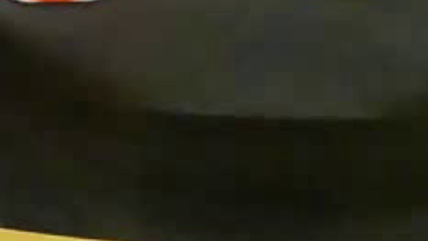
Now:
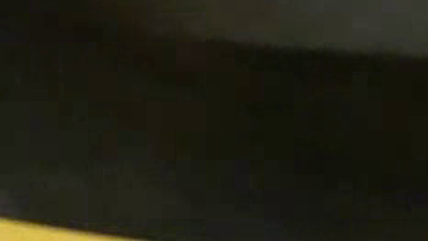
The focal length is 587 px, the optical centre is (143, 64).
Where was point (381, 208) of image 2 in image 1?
[260, 214]
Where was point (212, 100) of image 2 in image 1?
[152, 143]
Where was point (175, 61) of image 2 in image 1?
[130, 119]
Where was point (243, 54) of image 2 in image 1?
[171, 114]
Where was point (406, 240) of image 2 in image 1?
[280, 236]
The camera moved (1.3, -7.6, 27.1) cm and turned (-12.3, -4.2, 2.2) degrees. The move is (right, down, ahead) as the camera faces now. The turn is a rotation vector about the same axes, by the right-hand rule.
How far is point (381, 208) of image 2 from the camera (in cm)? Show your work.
Same point in image 1: (260, 214)
Lens distortion: too large to triangulate
Depth by eye ≈ 41.3 cm
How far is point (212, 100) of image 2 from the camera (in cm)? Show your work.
Same point in image 1: (152, 143)
Lens distortion: too large to triangulate
Depth by eye ≈ 44.0 cm
